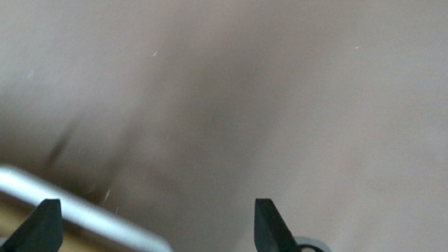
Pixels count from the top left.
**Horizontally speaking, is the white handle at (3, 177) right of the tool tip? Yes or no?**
No.

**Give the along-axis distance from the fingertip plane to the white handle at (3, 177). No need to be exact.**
11 cm.

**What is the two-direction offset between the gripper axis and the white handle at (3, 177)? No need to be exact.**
Left: 14 cm / down: 2 cm.

